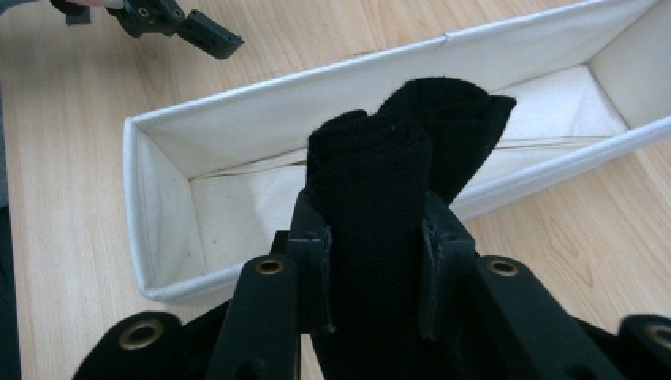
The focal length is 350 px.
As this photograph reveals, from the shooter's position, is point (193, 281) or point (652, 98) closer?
point (193, 281)

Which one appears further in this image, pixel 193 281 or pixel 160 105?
pixel 160 105

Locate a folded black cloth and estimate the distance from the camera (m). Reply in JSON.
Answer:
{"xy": [404, 135], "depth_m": 0.088}

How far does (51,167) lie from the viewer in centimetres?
27.6

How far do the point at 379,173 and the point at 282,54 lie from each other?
11.19 inches

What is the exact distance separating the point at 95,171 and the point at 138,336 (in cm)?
27.4

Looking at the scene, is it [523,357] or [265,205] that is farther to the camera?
[265,205]

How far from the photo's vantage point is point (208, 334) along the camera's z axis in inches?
2.61

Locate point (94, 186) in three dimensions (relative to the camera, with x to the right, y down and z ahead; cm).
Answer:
(-19.2, -0.3, 27.3)

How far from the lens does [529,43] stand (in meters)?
0.26

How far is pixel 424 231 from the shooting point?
0.09m

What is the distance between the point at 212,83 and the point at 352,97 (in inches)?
5.85

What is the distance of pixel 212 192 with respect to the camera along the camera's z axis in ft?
0.87

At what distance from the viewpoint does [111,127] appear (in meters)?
0.29

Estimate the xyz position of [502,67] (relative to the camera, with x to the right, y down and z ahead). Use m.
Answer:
(0.135, -0.098, 0.275)

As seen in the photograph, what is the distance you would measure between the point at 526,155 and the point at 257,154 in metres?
0.22

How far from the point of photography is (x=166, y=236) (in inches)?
7.41

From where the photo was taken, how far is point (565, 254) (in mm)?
281
